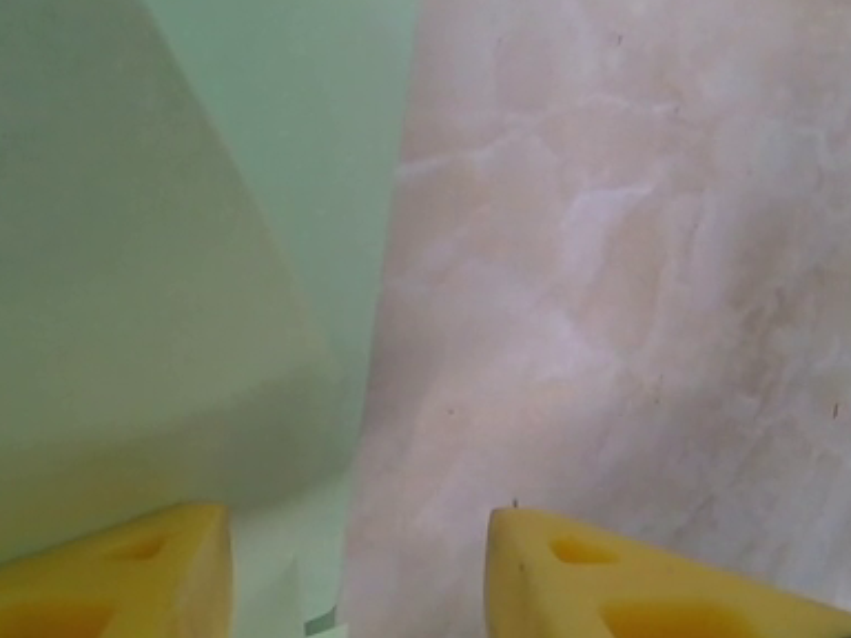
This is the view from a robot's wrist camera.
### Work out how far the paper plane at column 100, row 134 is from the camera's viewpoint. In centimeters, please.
7.4 cm.

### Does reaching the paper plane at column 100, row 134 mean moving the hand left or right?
Left.

